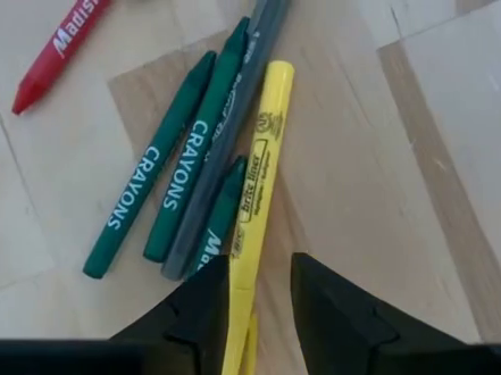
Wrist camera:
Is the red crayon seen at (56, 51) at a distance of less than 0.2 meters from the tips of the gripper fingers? Yes.
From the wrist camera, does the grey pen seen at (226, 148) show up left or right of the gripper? Left.
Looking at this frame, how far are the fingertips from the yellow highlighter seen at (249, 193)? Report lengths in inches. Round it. Approximately 1 inch.
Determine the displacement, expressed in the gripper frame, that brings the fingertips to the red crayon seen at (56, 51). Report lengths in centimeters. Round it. Go 7 centimeters left, 6 centimeters up and 4 centimeters forward.
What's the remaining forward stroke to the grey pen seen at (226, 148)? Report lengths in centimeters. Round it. Approximately 3 centimeters.
